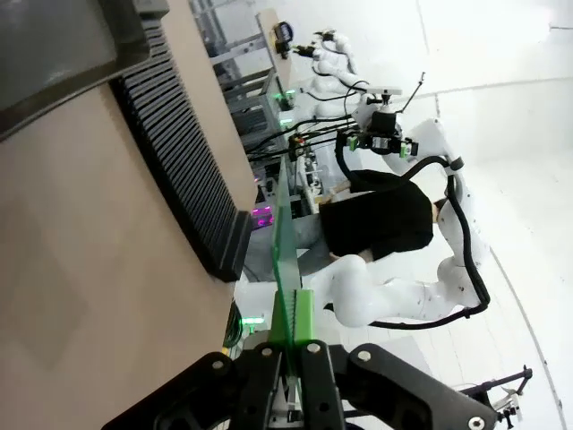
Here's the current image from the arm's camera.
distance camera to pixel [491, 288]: 2833 mm
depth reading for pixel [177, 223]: 474 mm
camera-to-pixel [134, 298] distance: 341 mm
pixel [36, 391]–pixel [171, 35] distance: 596 mm
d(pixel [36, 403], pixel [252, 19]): 4054 mm
